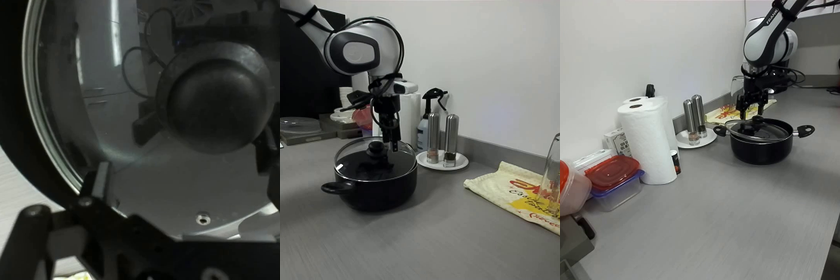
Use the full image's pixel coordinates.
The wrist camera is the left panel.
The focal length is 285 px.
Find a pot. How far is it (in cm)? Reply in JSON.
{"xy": [0, 97], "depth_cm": 18.5}
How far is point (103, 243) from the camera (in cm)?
9.9
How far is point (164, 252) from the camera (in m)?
0.08
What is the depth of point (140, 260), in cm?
8.3
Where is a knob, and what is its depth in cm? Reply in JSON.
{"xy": [217, 105], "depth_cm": 12.7}
